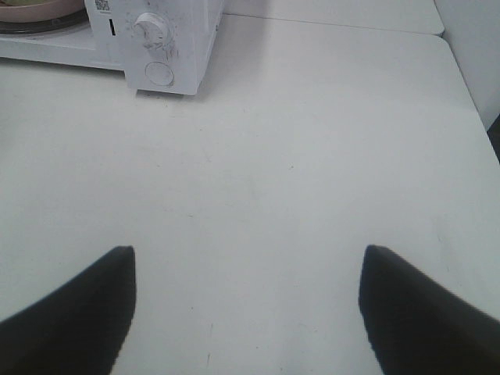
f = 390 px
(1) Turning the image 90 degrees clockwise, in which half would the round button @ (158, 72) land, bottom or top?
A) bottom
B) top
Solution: B)
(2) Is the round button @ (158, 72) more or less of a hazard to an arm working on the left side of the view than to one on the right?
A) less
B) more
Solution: B)
